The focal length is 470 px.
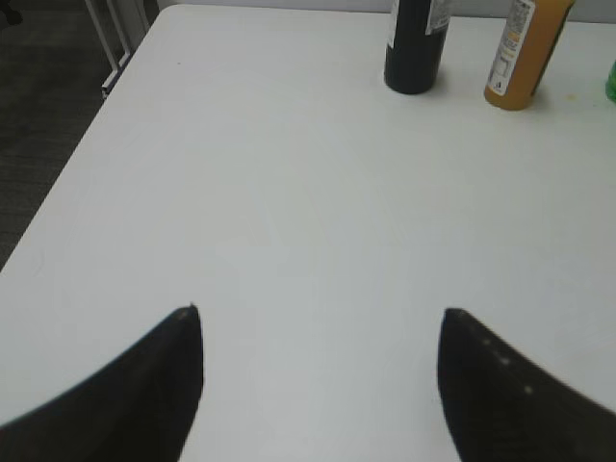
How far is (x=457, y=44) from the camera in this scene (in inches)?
23.44

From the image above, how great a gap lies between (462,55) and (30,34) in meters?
1.937

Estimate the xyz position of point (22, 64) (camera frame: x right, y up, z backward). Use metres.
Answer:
(-1.064, 0.563, -1.780)

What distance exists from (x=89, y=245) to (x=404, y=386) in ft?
0.900

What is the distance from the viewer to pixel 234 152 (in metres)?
0.471

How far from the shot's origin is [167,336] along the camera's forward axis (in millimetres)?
101

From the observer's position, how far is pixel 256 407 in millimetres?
314

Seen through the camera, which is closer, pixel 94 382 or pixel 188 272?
pixel 94 382

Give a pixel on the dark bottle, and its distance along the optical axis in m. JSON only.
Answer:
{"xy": [416, 43], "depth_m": 0.484}

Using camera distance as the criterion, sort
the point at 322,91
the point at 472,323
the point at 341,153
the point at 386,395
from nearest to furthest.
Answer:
the point at 472,323, the point at 386,395, the point at 341,153, the point at 322,91

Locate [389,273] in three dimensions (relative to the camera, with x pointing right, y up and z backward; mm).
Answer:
(65, -47, -377)

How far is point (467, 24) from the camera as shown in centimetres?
62.5

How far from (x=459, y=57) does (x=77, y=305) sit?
1.617ft

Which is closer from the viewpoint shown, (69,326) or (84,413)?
(84,413)

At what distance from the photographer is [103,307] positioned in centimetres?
36.2

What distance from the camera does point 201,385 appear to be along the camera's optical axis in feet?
0.393

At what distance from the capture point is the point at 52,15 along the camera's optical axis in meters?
2.003

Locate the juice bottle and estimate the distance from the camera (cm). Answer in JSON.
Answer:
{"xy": [523, 53], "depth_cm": 46.4}

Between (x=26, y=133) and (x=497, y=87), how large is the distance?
59.44 inches
